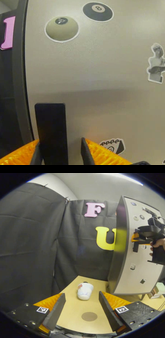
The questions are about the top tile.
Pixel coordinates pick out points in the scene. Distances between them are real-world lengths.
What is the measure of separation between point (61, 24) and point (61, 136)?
0.150 m

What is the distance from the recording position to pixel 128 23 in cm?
13.9

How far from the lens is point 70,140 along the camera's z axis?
130mm

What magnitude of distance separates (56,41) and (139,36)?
0.114 metres

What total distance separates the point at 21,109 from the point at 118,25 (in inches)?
6.95

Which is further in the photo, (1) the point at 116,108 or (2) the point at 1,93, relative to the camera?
(2) the point at 1,93

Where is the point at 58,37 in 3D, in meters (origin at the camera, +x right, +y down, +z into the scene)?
(-0.027, -0.063, 0.131)

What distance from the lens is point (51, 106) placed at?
0.355 feet

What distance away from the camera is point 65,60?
13.1 cm

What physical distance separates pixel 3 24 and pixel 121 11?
0.920 m

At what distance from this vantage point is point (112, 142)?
0.139m

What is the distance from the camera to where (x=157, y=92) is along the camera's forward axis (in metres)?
0.143

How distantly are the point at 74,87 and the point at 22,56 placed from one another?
7.6 centimetres

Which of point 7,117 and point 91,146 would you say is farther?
point 7,117

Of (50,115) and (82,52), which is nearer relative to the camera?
(50,115)

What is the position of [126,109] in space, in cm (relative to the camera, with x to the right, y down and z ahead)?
(5.8, 3.8, 13.9)

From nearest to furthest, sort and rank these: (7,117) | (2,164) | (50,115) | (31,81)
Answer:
(2,164) < (50,115) < (31,81) < (7,117)

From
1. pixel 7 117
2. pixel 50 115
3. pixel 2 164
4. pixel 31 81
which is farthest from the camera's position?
pixel 7 117

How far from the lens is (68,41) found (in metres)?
0.132

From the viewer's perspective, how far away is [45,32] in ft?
0.425

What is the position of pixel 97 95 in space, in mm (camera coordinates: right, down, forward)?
(17, 17, 135)

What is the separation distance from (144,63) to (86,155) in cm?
14.3

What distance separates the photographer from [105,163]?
0.248 ft
